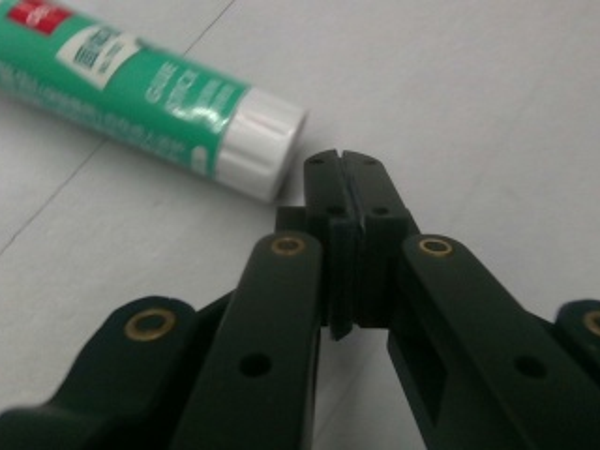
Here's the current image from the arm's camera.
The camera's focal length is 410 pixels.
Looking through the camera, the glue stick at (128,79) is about 9.2 centimeters away.
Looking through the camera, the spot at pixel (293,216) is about 9.0 centimeters away.
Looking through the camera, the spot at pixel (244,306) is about 6.0 centimeters away.
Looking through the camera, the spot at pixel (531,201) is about 12.1 centimeters away.
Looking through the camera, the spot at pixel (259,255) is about 7.2 centimeters away.
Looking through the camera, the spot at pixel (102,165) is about 11.2 centimeters away.
